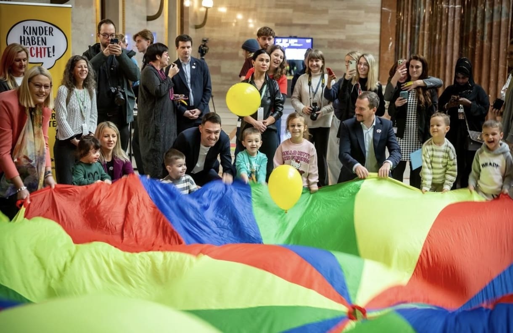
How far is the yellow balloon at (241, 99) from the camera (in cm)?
528.5
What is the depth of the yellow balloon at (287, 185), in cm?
435.9
